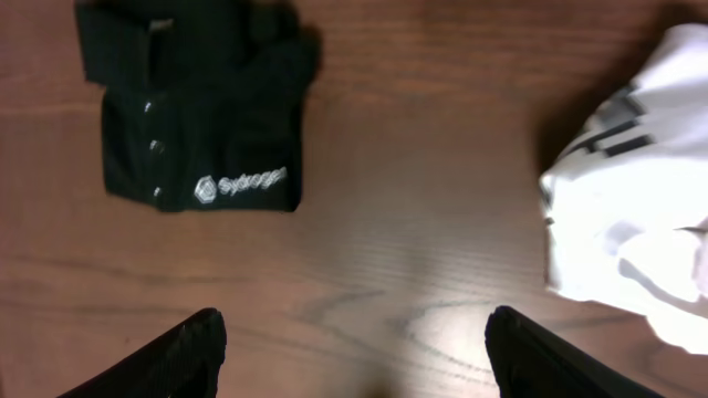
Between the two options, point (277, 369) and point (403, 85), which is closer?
point (403, 85)

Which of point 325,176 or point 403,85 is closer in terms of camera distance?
point 403,85

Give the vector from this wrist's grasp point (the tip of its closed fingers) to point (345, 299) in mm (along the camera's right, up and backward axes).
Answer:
(-10, -68, -271)

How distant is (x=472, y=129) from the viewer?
30.9 cm

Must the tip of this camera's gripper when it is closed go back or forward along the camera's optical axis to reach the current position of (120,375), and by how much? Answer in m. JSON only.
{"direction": "back", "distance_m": 0.035}

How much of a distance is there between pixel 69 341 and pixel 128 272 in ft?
0.513

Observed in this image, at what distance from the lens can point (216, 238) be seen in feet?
1.284

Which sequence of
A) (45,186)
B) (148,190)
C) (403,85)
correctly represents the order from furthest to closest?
(45,186), (148,190), (403,85)

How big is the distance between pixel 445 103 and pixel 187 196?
0.824 ft

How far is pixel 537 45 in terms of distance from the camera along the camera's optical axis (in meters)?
0.286

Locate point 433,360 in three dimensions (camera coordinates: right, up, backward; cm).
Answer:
(7.6, -16.0, -35.5)

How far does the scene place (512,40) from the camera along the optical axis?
289 mm

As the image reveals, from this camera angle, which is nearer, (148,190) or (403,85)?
(403,85)

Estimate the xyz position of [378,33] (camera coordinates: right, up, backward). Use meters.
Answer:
(0.019, 0.145, -0.314)

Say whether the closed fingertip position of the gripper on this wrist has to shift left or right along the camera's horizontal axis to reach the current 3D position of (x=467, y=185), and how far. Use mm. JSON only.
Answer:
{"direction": "right", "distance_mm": 99}

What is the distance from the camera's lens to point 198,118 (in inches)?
12.81

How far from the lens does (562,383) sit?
6.3 centimetres

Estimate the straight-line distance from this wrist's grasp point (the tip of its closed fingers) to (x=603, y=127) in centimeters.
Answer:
24.0

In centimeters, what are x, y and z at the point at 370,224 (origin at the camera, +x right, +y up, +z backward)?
(1.3, -2.5, -34.6)

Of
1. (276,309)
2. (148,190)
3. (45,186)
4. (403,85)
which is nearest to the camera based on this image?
(403,85)

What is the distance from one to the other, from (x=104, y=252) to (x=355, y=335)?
1.057 ft

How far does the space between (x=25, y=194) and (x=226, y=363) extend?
1.089ft

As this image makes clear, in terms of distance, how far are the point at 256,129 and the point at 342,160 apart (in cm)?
8.3

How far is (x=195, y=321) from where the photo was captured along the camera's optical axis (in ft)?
0.270

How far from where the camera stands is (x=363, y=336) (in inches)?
14.52

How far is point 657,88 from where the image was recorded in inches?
9.46

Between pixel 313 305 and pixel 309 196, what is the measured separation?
0.116 metres
